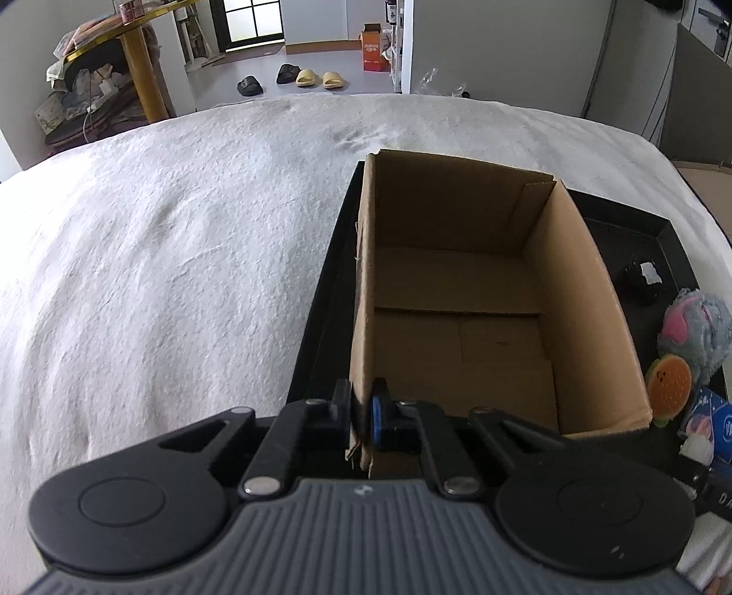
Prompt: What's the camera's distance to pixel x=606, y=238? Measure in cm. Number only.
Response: 29.6

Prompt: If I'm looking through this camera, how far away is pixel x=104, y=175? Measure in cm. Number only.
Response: 41.7

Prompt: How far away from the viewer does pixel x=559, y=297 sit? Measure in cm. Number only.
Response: 21.1

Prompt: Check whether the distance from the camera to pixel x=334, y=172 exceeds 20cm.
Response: yes

